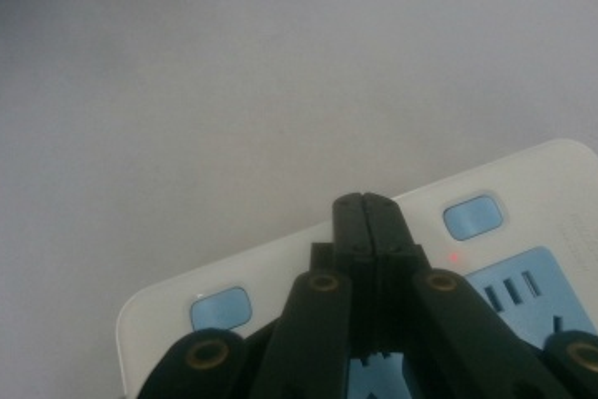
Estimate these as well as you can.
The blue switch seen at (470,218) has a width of 11 millimetres.
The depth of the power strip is 115 millimetres.
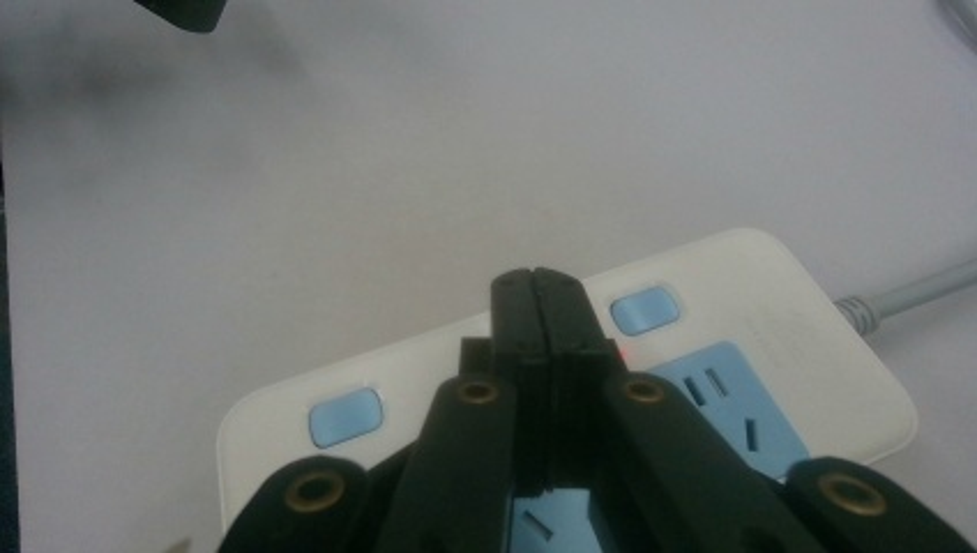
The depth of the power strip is 137 millimetres.
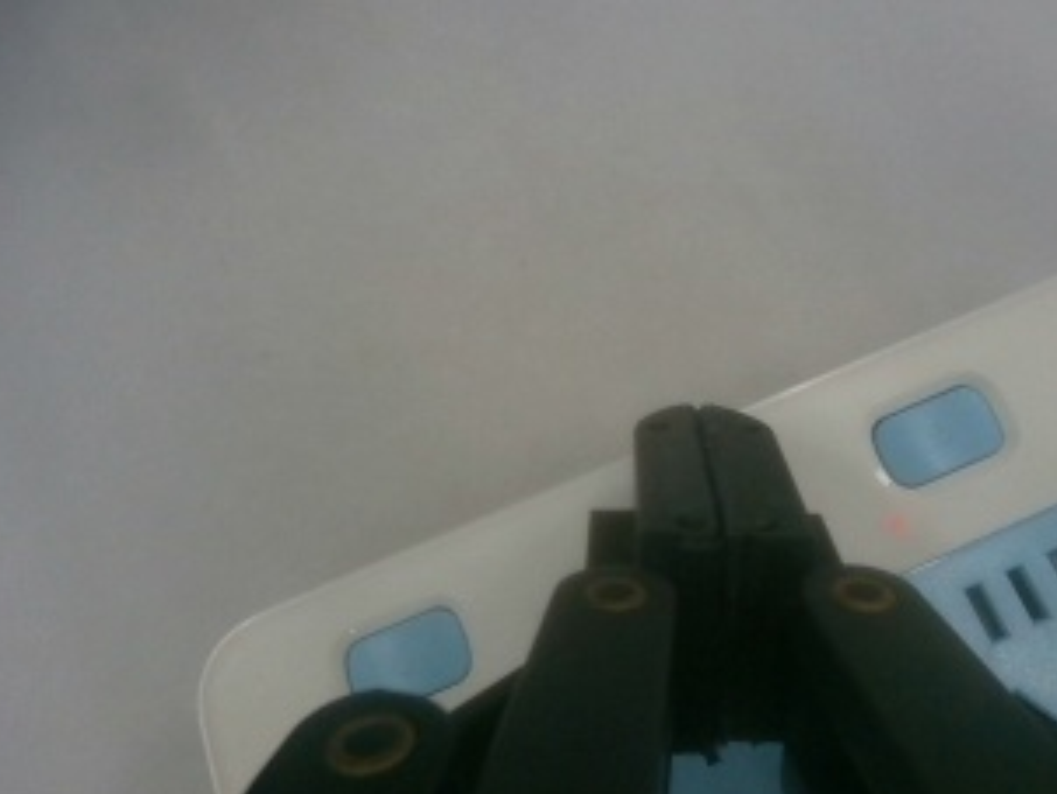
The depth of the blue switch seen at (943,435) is 112 millimetres.
